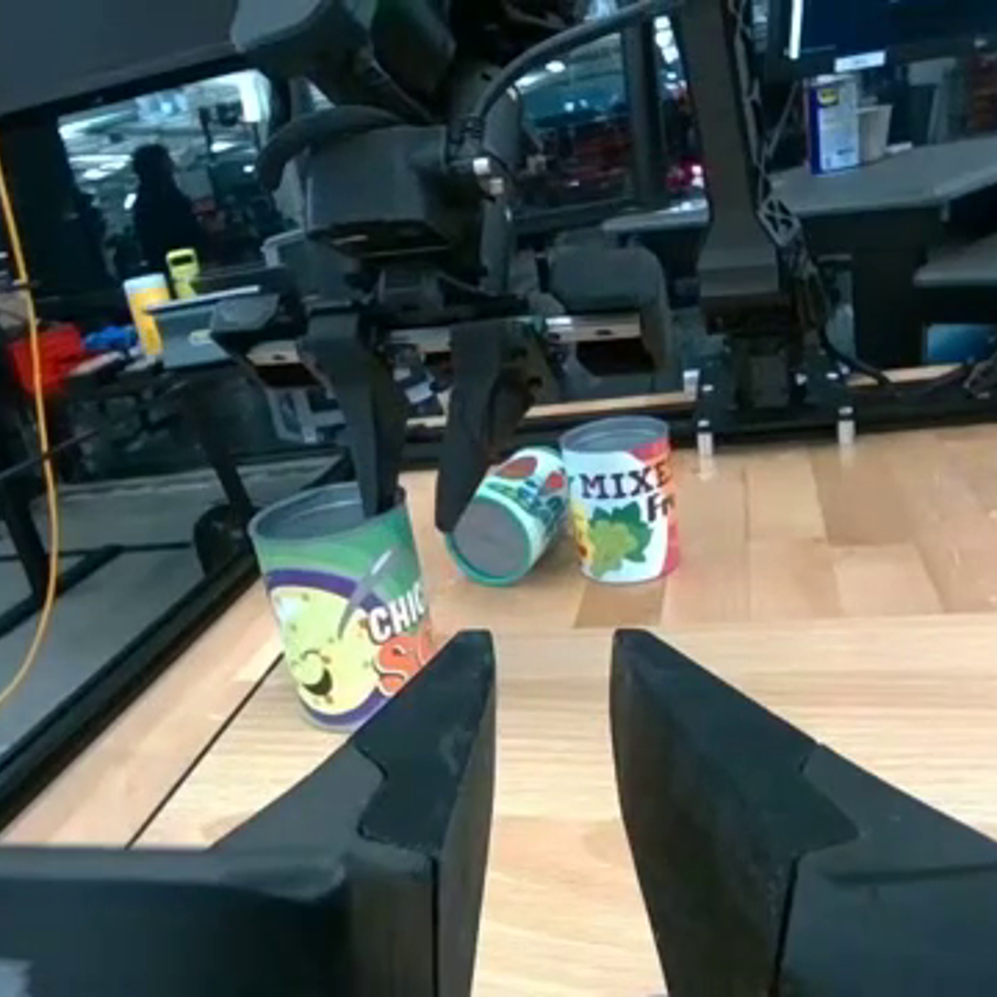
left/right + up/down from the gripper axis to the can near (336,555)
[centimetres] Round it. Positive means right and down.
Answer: (-6, 7)
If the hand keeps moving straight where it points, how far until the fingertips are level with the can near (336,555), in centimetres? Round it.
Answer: 21
